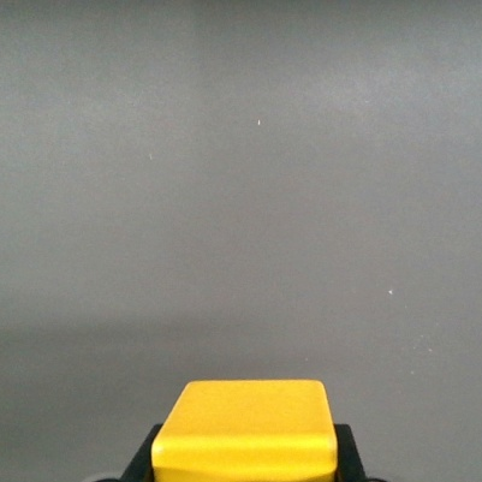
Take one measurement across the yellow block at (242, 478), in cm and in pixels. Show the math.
Physical size ≈ 4.7 cm
Edges: (155, 478), (333, 478)
Apparent size = 333 − 155 = 178 px
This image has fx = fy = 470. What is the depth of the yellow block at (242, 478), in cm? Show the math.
Depth = focal length × physical size ÷ apparent size = 470 × 4.7 ÷ 178 = 12.4 cm
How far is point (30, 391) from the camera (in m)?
0.571
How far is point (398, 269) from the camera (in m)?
0.522
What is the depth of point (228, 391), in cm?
15.5
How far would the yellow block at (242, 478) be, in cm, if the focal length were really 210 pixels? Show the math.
Depth = focal length × physical size ÷ apparent size = 210 × 4.7 ÷ 178 = 5.5 cm
